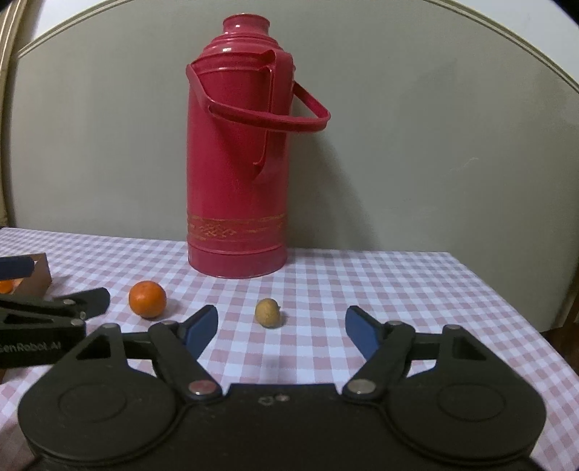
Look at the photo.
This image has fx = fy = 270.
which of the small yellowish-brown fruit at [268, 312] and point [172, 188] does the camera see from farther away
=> point [172, 188]
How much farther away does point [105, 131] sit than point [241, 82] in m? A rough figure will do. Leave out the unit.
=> 0.16
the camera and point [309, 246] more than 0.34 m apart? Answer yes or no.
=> yes
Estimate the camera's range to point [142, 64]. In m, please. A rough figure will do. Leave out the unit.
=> 0.39
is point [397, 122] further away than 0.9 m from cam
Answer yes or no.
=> no
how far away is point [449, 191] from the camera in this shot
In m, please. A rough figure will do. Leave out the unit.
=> 0.44
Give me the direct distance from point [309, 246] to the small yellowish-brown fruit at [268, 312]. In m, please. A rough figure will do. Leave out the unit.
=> 0.26
